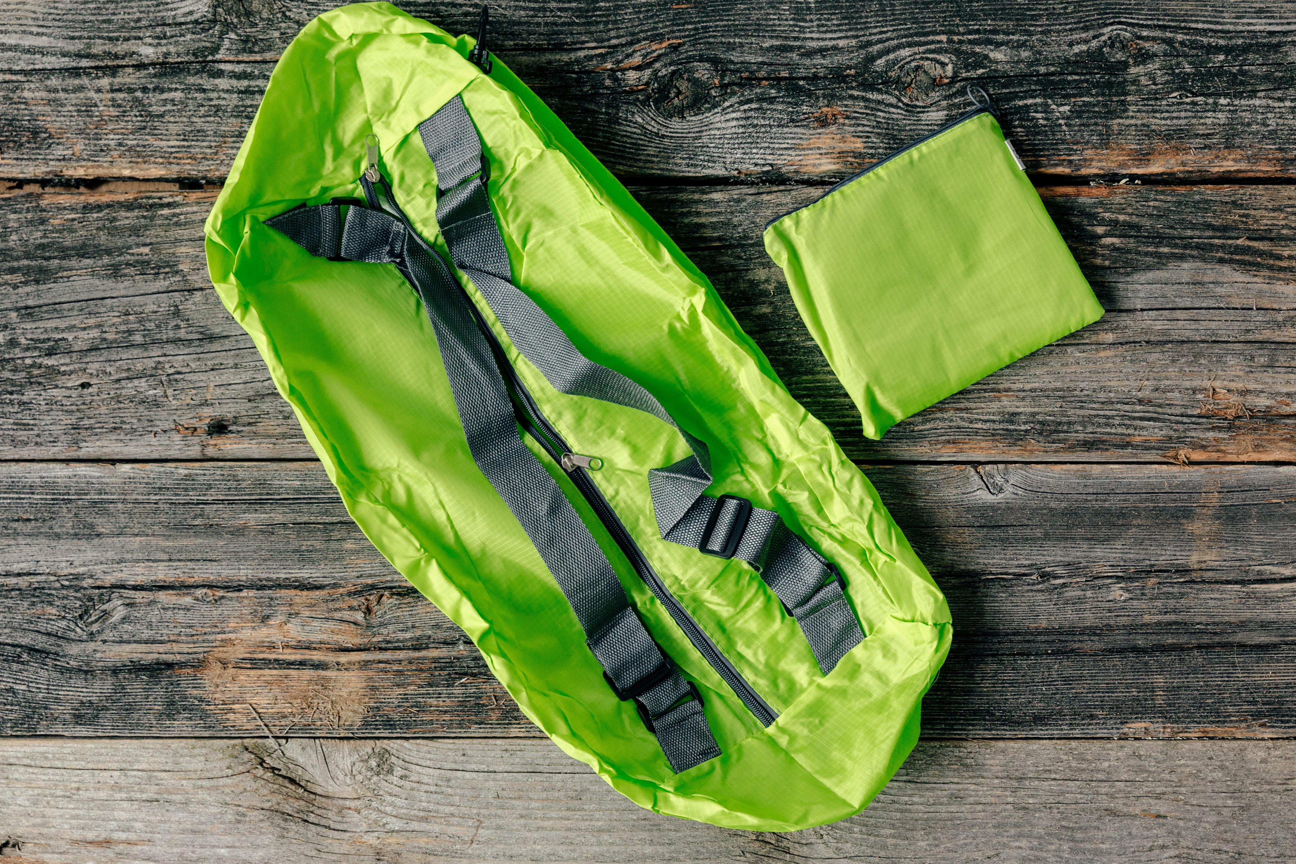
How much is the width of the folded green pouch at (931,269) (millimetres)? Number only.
154
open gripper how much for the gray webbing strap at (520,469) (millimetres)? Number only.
29
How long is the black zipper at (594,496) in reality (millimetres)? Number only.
409
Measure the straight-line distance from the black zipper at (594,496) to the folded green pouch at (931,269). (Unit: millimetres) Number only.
240
